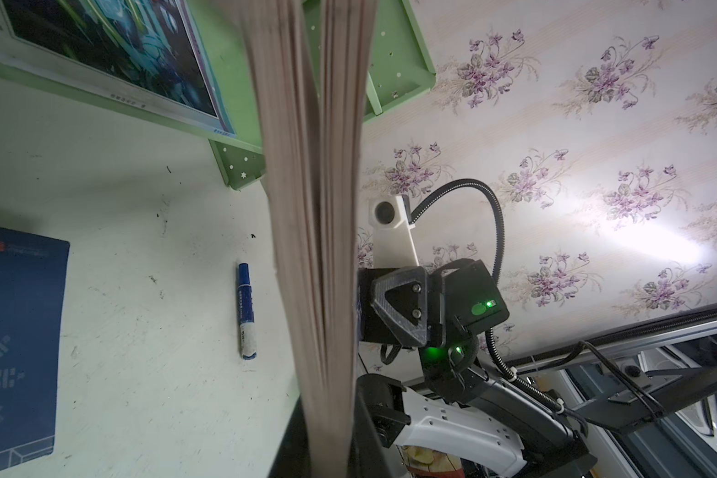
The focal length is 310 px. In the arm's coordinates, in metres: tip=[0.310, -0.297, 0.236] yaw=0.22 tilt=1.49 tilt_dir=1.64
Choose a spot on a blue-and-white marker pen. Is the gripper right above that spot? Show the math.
Blue-and-white marker pen: pixel (245, 310)
Where the gripper would land: below the picture
Gap right in the picture ~ 0.152 m
Gap up in the picture ~ 0.244 m
Picture right, in the arm's axes = (cos(yaw), sin(yaw)) = (cos(0.22), sin(0.22)) = (0.976, 0.218)
Picture up, in the arm's axes = (-sin(yaw), cos(yaw)) = (-0.218, 0.976)
Move = gap right * picture right + gap up * picture up = 0.152 * (0.976, 0.218) + 0.244 * (-0.218, 0.976) = (0.095, 0.271) m
Target = tip + move = (0.310, -0.297) + (0.095, 0.271) = (0.405, -0.026) m
Distance to move = sqrt(0.095**2 + 0.271**2) = 0.287 m
Lined up (within 0.02 m)? 0.287 >= 0.02, so no
